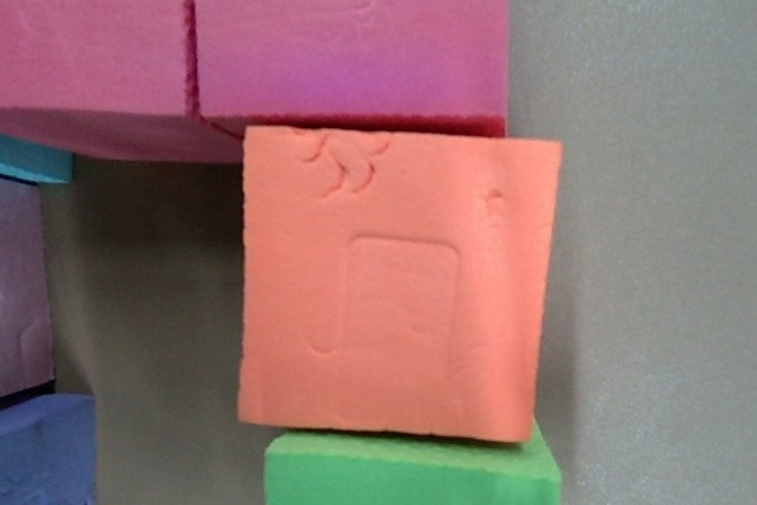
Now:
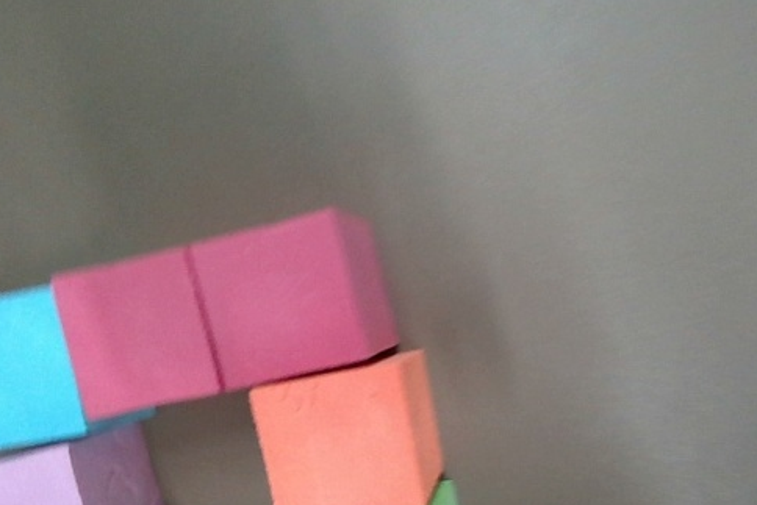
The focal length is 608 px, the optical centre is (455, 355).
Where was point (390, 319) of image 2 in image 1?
[506, 118]
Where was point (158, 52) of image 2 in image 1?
out of view
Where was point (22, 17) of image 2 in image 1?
out of view
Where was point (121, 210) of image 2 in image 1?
out of view
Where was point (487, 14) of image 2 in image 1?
out of view
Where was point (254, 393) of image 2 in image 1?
[254, 133]
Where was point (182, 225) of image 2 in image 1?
out of view
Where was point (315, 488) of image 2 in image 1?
[328, 350]
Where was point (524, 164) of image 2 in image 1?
out of view
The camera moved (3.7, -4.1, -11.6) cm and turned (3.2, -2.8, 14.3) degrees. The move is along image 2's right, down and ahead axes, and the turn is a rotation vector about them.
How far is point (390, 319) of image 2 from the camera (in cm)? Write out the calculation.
Match in image 1: (506, 118)
Lens distortion: small
With the camera's turn undone = (506, 118) rotated by (-3.2, 2.8, -14.3) degrees = (479, 147)
Parallax in y = 147 - 319 = -172 px
Pixels from centre = 147 - 355 = -208 px
Depth = (focal length · move down - pixels from centre · move ahead) / parallax = (608 · (-4.1) - (-208) · (-11.6)) / (-172) = (-2492.8 - 2412.8) / (-172) = -4905.6 / (-172) = 28.5 cm
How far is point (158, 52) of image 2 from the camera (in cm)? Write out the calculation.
Match in image 1: out of view, so can't triangulate
Depth ≈ 28.7 cm
